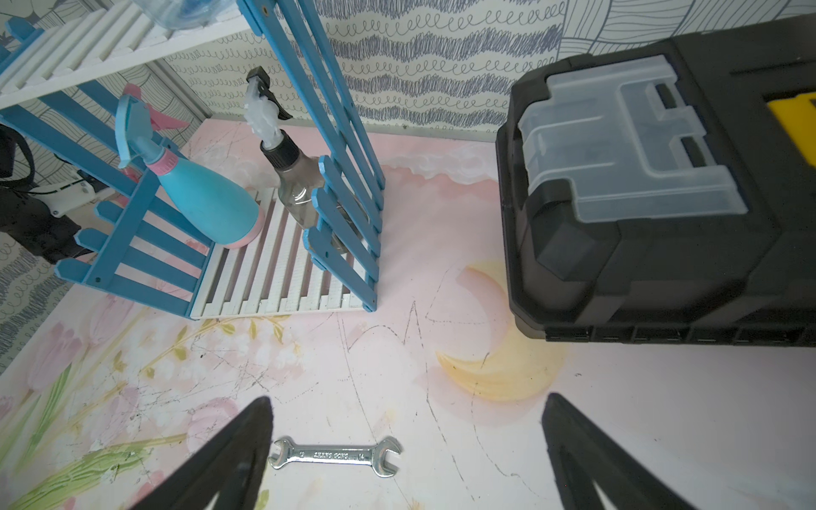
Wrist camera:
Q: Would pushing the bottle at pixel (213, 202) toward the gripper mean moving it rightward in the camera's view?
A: yes
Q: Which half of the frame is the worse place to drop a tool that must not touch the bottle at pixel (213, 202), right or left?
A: left
